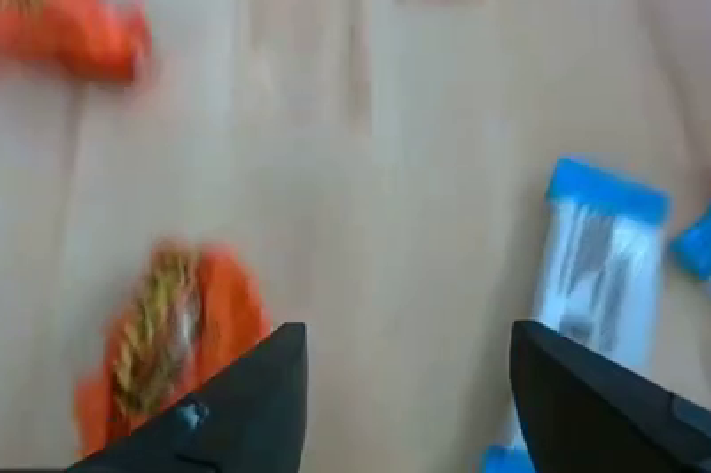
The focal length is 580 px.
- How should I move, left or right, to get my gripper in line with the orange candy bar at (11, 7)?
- Left
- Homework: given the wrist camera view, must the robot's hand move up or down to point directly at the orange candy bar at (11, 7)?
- Up
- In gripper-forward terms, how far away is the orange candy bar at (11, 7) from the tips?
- Approximately 8.1 cm
